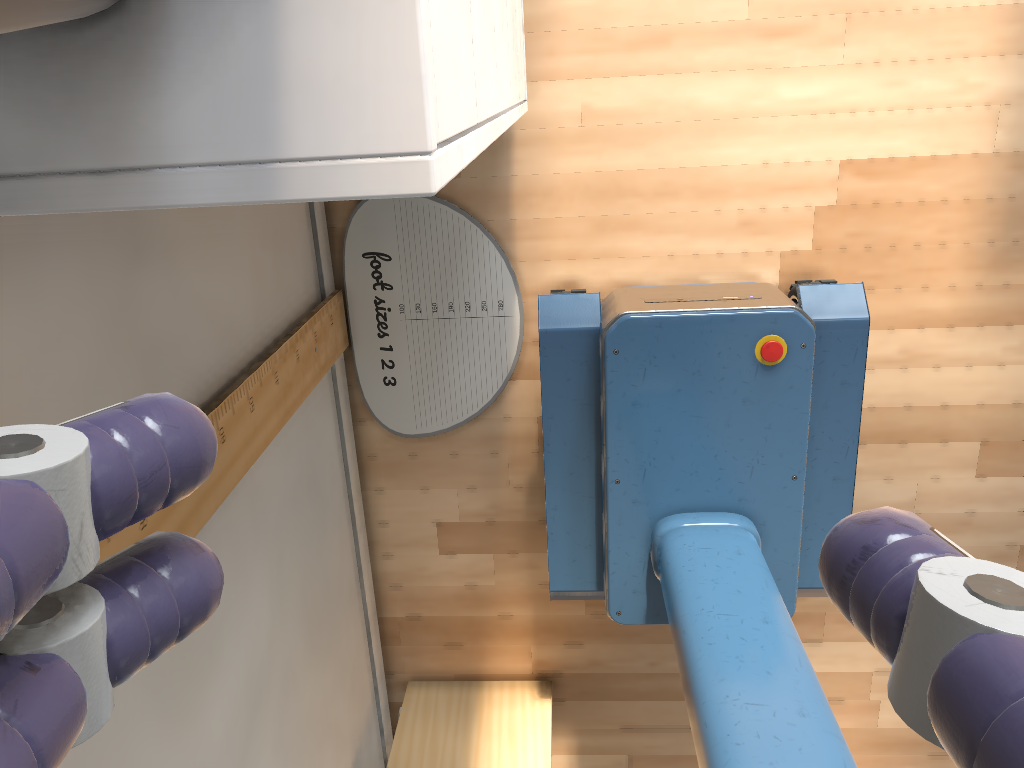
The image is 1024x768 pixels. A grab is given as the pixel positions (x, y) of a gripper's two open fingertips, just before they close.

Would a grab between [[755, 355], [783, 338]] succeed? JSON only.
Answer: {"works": true}

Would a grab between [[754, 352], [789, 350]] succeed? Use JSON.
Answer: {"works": true}

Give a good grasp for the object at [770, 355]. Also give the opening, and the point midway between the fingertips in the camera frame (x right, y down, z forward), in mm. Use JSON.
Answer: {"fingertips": [[746, 360], [796, 339]], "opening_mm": 79, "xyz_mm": [391, -51, 1236]}

